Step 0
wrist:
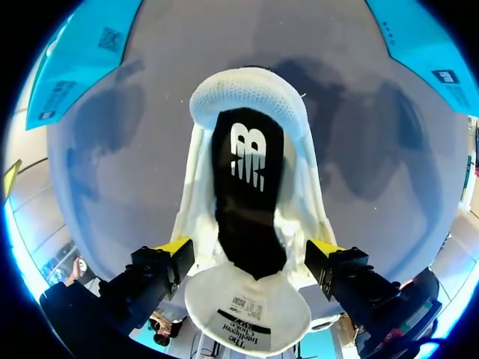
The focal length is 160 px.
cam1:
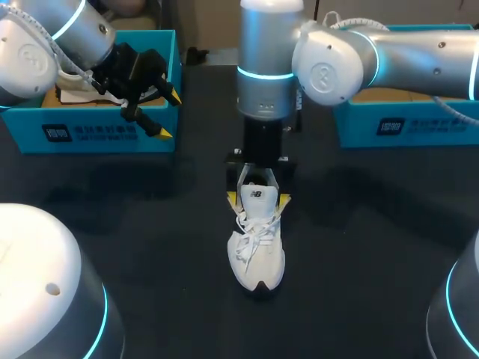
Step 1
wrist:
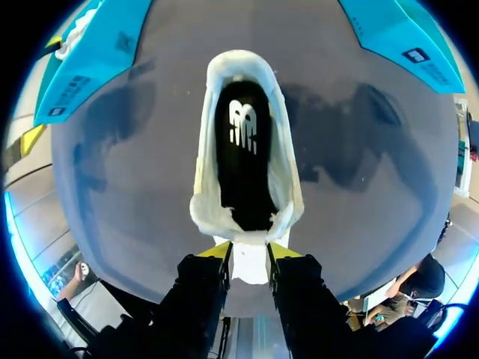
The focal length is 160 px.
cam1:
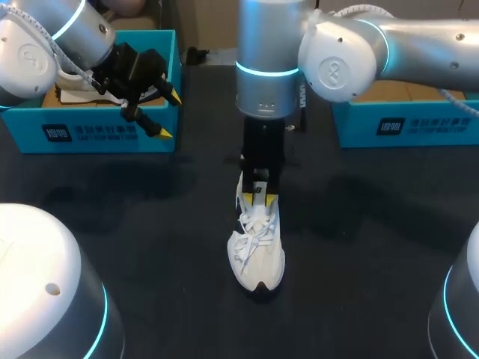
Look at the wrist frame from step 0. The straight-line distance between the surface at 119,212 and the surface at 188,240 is 224 millimeters.
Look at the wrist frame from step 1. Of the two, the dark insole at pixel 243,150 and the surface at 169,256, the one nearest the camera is the dark insole at pixel 243,150.
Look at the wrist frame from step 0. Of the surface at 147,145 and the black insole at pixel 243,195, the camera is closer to the black insole at pixel 243,195.
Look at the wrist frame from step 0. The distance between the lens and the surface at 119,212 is 209 millimeters.
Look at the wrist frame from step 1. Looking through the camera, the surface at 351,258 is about 265 millimeters away.
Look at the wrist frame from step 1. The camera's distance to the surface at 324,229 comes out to 241 millimeters.
